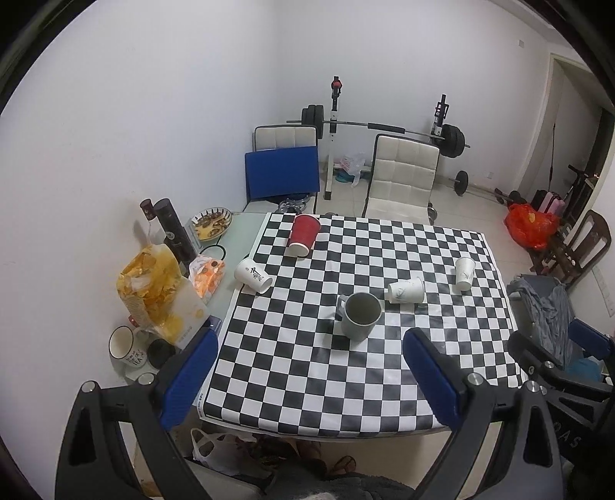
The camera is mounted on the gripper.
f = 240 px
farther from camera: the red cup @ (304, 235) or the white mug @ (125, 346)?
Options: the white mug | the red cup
the red cup
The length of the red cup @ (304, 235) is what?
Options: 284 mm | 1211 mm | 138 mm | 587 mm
138 mm
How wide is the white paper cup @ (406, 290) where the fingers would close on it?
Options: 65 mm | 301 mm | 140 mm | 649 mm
65 mm
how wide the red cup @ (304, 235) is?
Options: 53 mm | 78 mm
78 mm
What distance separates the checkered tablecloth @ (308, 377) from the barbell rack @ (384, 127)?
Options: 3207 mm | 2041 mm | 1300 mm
2041 mm
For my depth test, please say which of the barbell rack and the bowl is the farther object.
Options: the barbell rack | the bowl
the barbell rack
